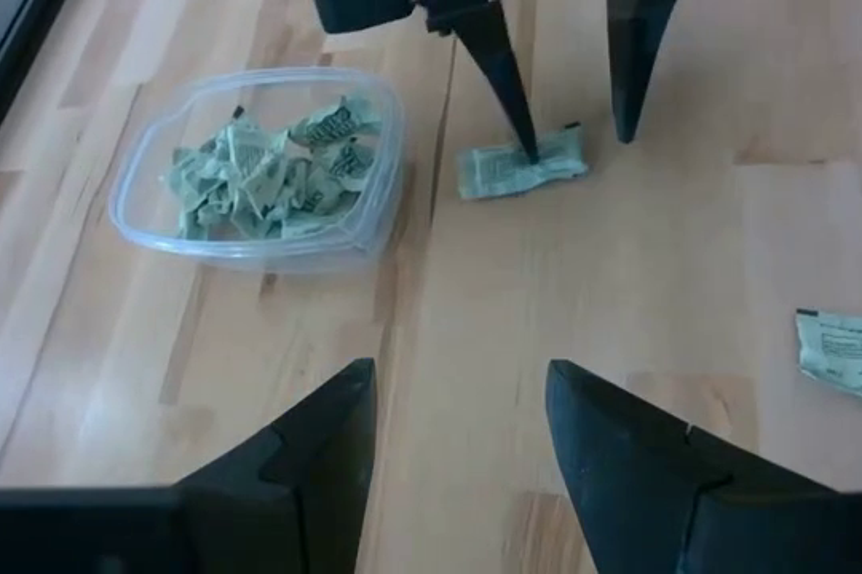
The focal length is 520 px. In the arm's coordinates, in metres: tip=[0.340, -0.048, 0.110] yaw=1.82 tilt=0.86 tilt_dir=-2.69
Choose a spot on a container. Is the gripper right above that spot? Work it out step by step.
Container: at (278, 94)
Going straight down, the gripper lands at: (505, 462)
Gap right in the picture: about -0.118 m
Gap up in the picture: about 0.219 m
Picture right, in the arm's axes = (cos(yaw), sin(yaw)) = (cos(1.82), sin(1.82)) = (-0.247, 0.969)
Picture up, in the arm's axes = (-sin(yaw), cos(yaw)) = (-0.969, -0.247)
Move = gap right * picture right + gap up * picture up = -0.118 * (-0.247, 0.969) + 0.219 * (-0.969, -0.247) = (-0.183, -0.168) m
Goal = tip + move = (0.340, -0.048) + (-0.183, -0.168) = (0.157, -0.216) m
Distance to move = sqrt((-0.183)^2 + (-0.168)^2) = 0.248 m
Lined up (within 0.02 m)? 0.248 >= 0.02, so no
